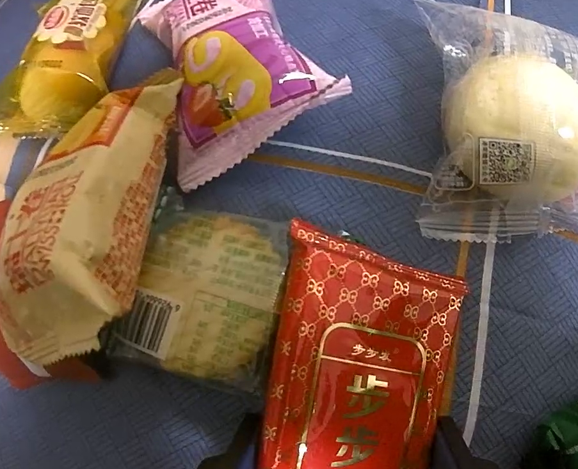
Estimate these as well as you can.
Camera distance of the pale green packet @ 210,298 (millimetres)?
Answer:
approximately 125 millimeters
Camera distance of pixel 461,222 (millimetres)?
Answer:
approximately 135 millimeters
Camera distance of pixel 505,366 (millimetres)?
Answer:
approximately 122 millimeters
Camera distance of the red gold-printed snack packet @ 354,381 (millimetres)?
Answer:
approximately 99 millimeters
